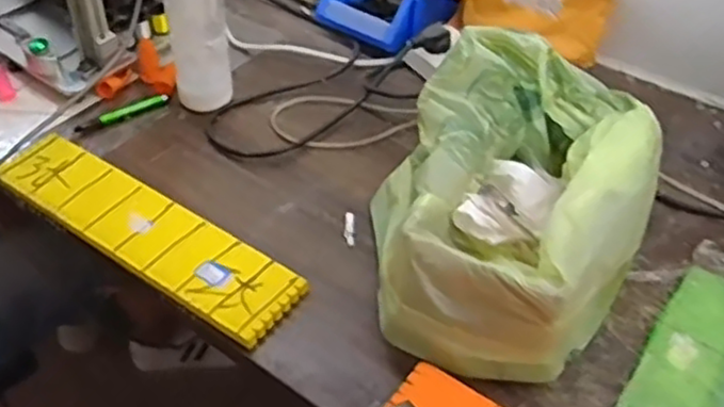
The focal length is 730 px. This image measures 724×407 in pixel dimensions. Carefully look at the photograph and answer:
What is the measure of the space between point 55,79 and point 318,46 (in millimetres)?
318

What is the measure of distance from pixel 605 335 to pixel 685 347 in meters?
0.061

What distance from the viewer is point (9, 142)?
0.795 meters

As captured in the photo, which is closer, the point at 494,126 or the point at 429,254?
the point at 429,254

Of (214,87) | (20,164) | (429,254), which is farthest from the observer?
(214,87)

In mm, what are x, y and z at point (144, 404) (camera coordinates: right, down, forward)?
(-355, 327, 1172)

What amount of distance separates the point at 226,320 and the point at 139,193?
186mm

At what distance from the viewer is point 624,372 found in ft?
1.934

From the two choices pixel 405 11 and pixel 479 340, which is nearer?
pixel 479 340

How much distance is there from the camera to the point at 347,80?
0.885m

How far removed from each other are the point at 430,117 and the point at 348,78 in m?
0.234

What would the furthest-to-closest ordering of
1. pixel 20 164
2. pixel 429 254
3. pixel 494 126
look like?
pixel 20 164 → pixel 494 126 → pixel 429 254

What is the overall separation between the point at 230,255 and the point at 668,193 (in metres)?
0.444

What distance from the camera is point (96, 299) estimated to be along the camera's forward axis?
877 mm

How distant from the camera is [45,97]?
33.29 inches

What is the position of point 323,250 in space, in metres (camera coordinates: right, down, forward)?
(-0.037, 0.044, 0.679)

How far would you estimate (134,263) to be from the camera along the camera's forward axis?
0.652 m

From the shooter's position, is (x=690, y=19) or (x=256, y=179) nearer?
(x=256, y=179)

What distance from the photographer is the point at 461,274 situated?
0.542m

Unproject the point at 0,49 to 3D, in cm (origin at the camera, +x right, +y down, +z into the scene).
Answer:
(-44.0, -18.7, 86.6)

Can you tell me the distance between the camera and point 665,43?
0.882 metres

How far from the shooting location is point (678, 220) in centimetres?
72.7

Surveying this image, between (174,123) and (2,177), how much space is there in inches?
7.46
